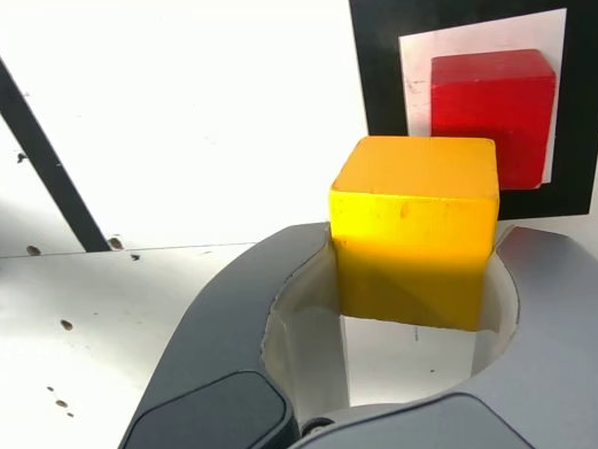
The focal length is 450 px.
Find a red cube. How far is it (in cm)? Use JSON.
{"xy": [488, 95], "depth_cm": 14.8}
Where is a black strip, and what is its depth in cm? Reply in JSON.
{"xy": [56, 176], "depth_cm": 24.9}
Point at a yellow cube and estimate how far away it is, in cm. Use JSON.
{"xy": [413, 200], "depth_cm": 10.1}
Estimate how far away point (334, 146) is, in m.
0.21
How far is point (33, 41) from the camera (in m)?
0.21
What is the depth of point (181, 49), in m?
0.20
